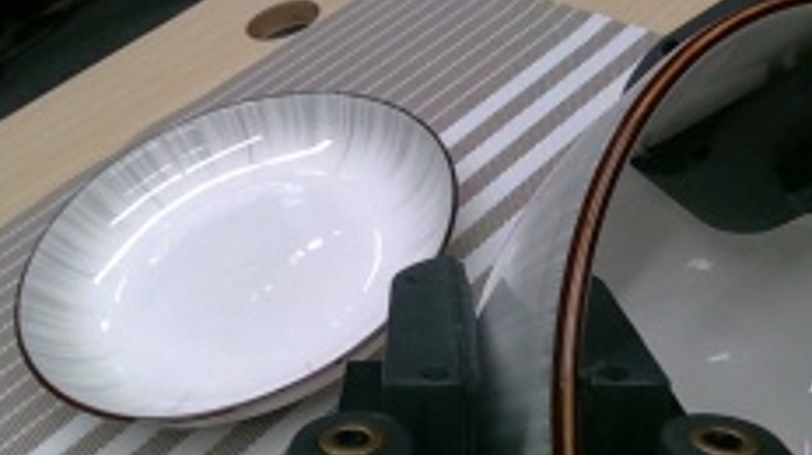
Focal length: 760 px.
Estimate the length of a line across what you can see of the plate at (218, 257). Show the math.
Real span ≈ 17.5 cm
Edge pixels: (20, 333), (451, 189)
Apparent span = √((451 − 20)² + (333 − 189)²) = 454 px
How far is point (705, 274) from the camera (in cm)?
14.4
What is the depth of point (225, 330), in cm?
30.2
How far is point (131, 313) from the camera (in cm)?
31.8
